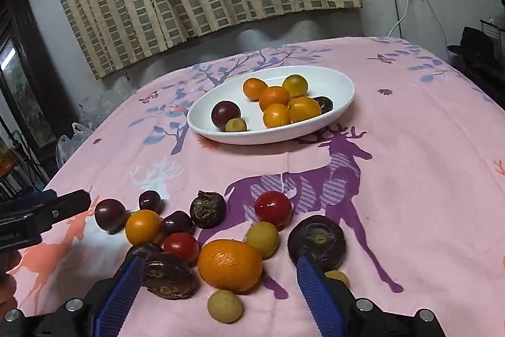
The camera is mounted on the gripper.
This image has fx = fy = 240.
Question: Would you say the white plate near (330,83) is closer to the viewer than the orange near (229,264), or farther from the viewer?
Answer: farther

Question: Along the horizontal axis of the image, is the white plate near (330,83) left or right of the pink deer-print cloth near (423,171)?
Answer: left

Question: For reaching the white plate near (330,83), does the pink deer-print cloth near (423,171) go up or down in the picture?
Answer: up

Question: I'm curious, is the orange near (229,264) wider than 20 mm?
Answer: yes

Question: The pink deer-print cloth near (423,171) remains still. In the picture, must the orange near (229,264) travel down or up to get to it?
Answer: up

